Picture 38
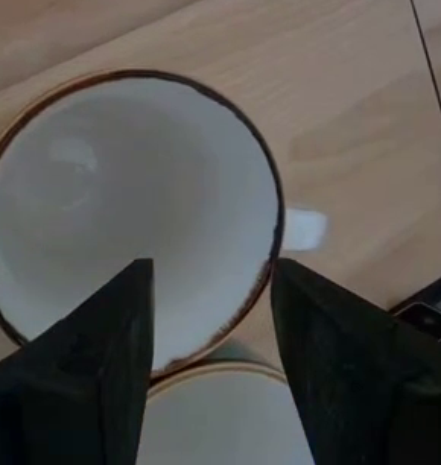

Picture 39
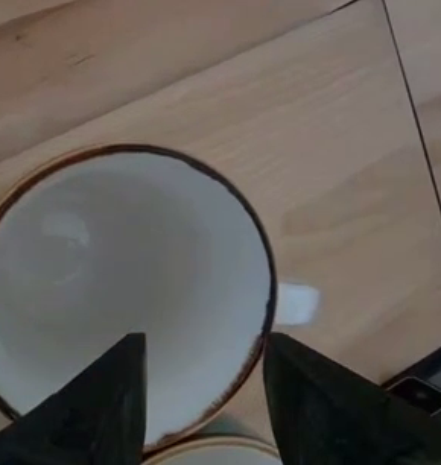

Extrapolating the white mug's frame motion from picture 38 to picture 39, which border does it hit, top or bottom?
Bottom

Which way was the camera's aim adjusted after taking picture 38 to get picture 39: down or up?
Up

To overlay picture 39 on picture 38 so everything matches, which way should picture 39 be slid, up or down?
Up

